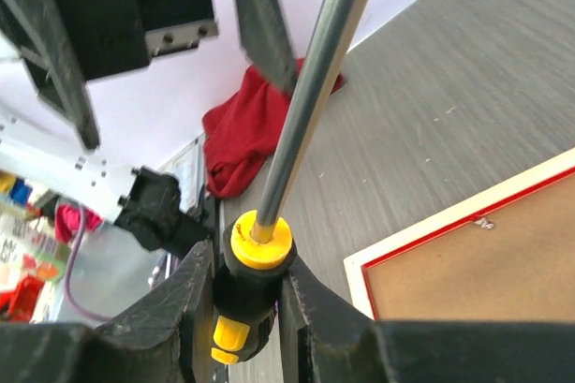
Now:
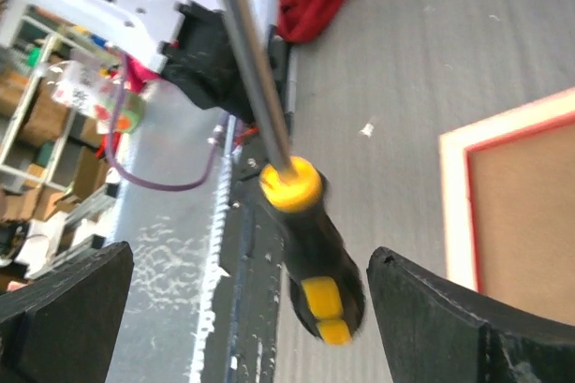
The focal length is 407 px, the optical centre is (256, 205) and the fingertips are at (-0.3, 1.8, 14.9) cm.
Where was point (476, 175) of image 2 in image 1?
[371, 284]
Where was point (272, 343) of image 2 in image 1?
out of view
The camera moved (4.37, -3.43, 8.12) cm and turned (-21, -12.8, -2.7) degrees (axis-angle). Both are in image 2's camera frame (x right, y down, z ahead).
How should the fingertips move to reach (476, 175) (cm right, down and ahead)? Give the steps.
Match in image 1: (371, 284)
Lens distortion: small
Without the rotation = (371, 284) rotated by (21, 12.8, 2.7) degrees = (477, 141)
Parallax in y = 141 − 175 = -34 px
Pixels from centre = 141 − 205 = -64 px
Depth = (focal length × move down − pixels from centre × move ahead) ÷ parallax = (407 × (-3.43) − (-64) × 8.12) ÷ (-34) = (-1396.01 − (-519.68)) ÷ (-34) = -876.33 ÷ (-34) = 25.8 cm
Right of the camera = (x − centre x) × depth ÷ focal length = (476 − 256) × 25.8 ÷ 407 = 13.9 cm
Down from the camera = (y − centre y) × depth ÷ focal length = (175 − 205) × 25.8 ÷ 407 = -1.9 cm
Offset = (right, down, depth) − fingertips = (13.9, -1.9, 25.8) − (-0.3, 1.8, 14.9) = (14.2, -3.7, 10.9) cm
Would the fingertips close on that exact spot? no
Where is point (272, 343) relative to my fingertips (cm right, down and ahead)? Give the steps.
Match in image 1: out of view, so can't triangulate
Depth ≈ 36.8 cm
Right of the camera = (x − centre x) × depth ÷ focal length = (272 − 256) × 36.8 ÷ 407 = 1.4 cm
Down from the camera = (y − centre y) × depth ÷ focal length = (343 − 205) × 36.8 ÷ 407 = 12.5 cm
Offset = (right, down, depth) − fingertips = (1.4, 12.5, 36.8) − (-0.3, 1.8, 14.9) = (1.7, 10.7, 21.9) cm
Would the fingertips close on that exact spot? no
